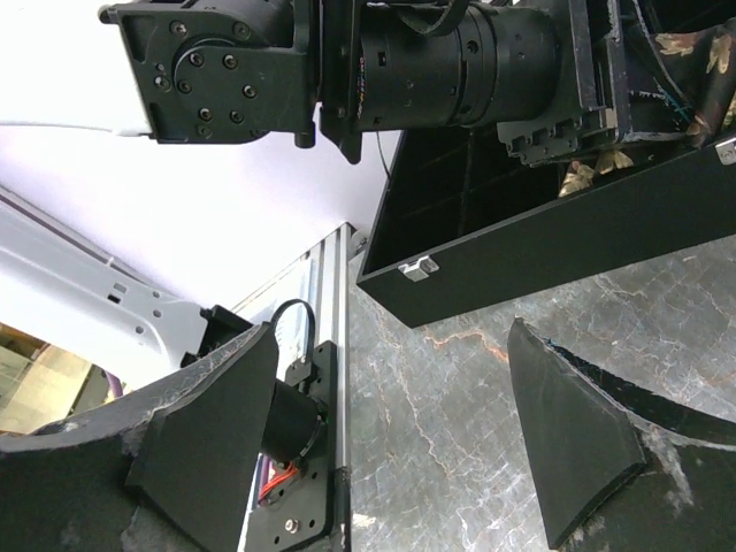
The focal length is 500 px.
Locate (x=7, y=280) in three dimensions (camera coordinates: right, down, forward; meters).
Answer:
(-0.220, 0.003, 0.314)

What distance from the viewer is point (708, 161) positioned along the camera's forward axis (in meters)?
0.26

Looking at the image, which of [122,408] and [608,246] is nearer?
[122,408]

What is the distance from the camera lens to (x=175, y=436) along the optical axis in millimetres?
83

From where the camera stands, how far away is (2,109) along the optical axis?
23.1cm

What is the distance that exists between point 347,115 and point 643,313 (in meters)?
0.23

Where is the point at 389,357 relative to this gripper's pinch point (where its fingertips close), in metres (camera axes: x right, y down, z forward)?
(0.013, 0.058, 0.310)

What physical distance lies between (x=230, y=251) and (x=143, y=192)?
0.447 ft

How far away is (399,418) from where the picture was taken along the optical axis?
1.329ft

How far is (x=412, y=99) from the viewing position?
0.729ft

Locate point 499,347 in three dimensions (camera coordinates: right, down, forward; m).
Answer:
(0.101, 0.055, 0.374)

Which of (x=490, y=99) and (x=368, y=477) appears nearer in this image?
(x=490, y=99)

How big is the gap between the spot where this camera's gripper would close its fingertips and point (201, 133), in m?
0.14

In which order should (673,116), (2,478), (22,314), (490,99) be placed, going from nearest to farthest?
(2,478) < (490,99) < (673,116) < (22,314)

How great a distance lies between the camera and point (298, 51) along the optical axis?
0.670ft

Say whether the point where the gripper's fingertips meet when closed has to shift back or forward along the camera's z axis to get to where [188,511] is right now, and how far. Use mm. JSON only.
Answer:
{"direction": "back", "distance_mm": 61}

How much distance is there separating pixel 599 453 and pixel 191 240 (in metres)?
0.70

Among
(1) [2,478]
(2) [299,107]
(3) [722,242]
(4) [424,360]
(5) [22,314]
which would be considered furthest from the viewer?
(4) [424,360]

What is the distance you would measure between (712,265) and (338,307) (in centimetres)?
37.6

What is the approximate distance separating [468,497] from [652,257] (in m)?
0.20

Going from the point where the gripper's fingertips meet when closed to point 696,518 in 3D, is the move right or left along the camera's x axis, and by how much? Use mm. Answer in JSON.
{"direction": "right", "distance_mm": 32}

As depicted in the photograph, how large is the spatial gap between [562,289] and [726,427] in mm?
307

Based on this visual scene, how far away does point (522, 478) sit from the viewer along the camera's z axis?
30.1 centimetres

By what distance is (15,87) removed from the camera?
0.735ft

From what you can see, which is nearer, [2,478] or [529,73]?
[2,478]

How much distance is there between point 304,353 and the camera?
0.54 m

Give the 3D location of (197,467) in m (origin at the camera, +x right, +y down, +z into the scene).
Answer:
(-0.031, 0.035, 0.092)
